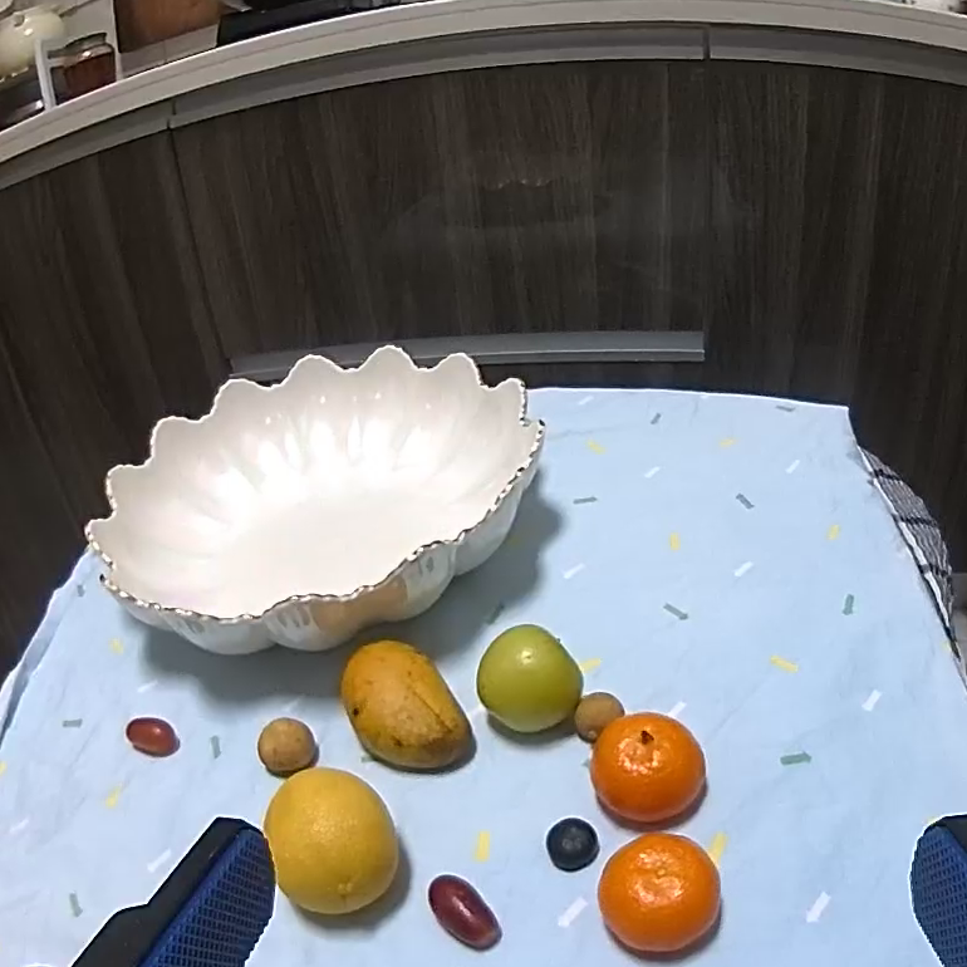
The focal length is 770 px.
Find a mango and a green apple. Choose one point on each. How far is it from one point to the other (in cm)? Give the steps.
Mango: pixel (402, 702), depth ≈ 33.7 cm
Green apple: pixel (528, 677), depth ≈ 33.6 cm
Difference in the image plane ≈ 5.8 cm
Depth difference = 33.7 − 33.6 = 0.1 cm
Total distance = √(difference in the image plane² + depth difference²) = √(5.8² + 0.1²) = 5.8 cm
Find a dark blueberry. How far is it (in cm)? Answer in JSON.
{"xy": [572, 844], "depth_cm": 30.0}
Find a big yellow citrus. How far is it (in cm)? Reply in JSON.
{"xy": [330, 840], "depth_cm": 26.2}
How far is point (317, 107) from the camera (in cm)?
65.3
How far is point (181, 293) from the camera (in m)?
0.796
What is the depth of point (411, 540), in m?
0.468
